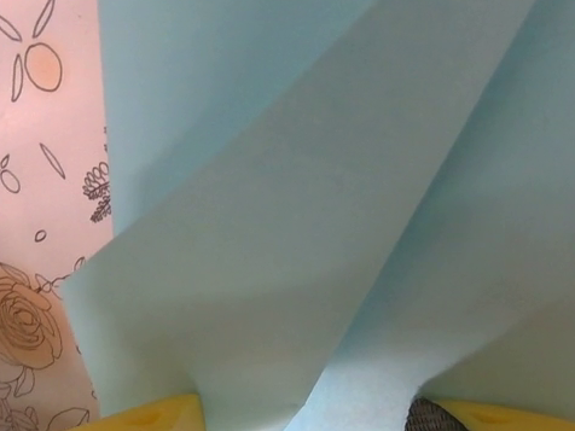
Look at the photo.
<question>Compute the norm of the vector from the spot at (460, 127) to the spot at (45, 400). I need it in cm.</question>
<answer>12.5 cm</answer>
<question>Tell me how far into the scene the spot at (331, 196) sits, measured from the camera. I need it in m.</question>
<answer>0.075 m</answer>
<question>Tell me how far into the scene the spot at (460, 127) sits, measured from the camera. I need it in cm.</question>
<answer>6.9 cm</answer>
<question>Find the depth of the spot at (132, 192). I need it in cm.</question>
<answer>9.7 cm</answer>
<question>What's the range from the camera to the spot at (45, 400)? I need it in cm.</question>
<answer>12.8 cm</answer>
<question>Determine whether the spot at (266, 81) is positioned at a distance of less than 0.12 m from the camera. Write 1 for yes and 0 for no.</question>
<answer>1</answer>
